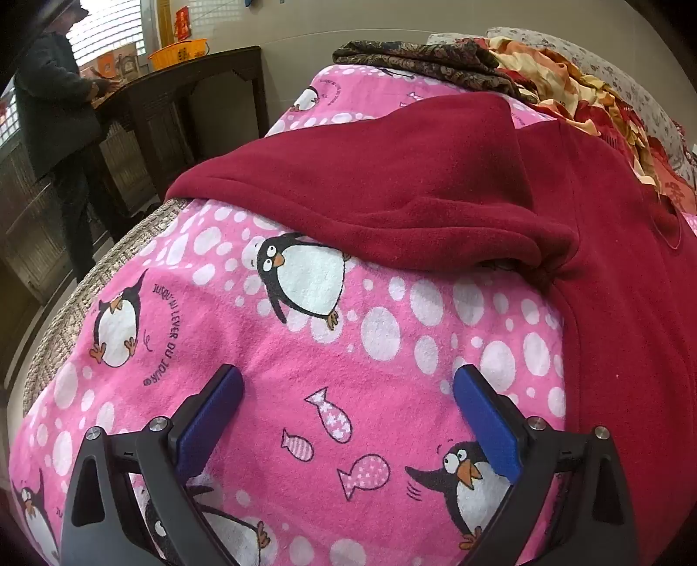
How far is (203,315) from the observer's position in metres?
0.113

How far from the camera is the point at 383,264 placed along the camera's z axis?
132mm

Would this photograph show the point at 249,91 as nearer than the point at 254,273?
No

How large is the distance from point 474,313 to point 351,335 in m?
0.059

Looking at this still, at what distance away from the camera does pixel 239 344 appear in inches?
4.23

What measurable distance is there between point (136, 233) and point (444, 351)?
0.232 metres

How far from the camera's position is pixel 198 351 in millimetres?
102

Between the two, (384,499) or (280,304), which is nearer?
(384,499)

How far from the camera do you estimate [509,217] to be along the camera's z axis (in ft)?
0.366

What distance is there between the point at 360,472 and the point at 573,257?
0.508 ft

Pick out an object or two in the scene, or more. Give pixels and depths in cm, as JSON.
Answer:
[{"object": "blanket", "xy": [305, 348], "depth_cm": 10.9}]

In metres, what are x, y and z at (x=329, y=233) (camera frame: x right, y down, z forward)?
(-0.010, -0.031, 0.139)

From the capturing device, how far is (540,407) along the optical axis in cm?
8.8

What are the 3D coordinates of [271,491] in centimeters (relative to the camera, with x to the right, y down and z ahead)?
(-2.7, 7.1, 7.3)

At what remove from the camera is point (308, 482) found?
0.251 feet

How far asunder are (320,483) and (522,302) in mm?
127

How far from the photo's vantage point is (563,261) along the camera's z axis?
115 millimetres

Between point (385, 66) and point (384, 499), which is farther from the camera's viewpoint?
point (385, 66)
